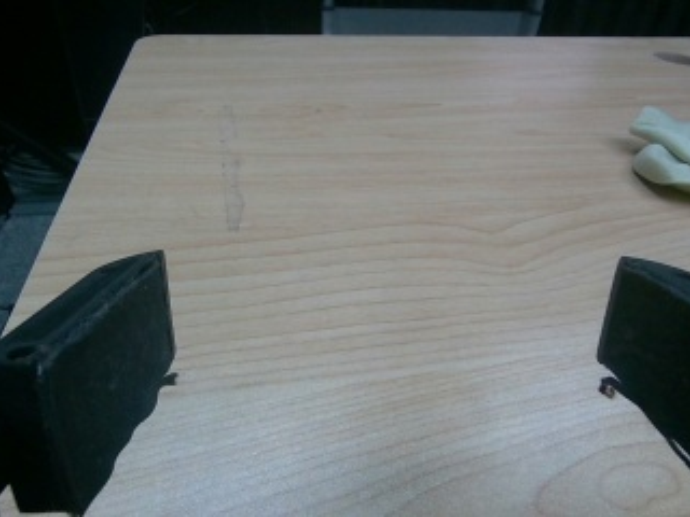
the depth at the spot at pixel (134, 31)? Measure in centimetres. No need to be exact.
Around 103 centimetres.
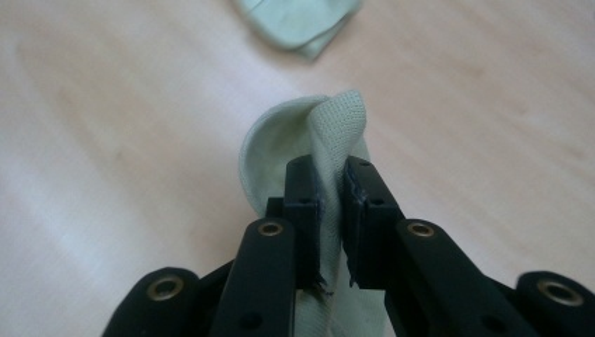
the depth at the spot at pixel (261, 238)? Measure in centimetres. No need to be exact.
Around 7 centimetres.
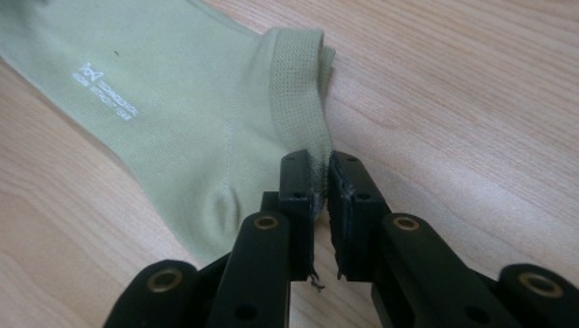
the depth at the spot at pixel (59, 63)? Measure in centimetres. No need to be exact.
Around 14 centimetres.
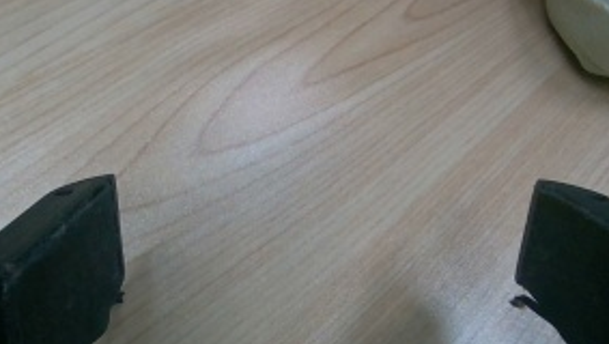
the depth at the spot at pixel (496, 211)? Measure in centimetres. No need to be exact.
Around 13 centimetres.
